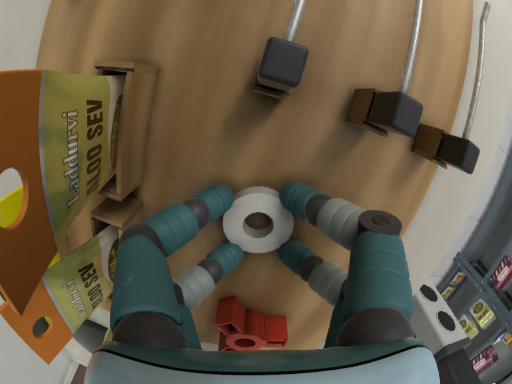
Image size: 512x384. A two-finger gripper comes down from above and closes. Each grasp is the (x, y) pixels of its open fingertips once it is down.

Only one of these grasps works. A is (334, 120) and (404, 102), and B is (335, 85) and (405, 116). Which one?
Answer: B

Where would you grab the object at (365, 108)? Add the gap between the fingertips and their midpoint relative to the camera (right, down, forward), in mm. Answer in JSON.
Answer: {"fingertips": [[317, 77], [412, 142]], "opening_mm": 64, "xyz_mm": [56, -39, 93]}

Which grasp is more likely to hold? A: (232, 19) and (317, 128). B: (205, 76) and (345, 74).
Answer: B

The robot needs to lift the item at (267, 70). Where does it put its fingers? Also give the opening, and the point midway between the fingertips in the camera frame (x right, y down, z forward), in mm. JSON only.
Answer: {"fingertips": [[235, 65], [316, 81]], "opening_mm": 37, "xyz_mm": [9, -53, 88]}

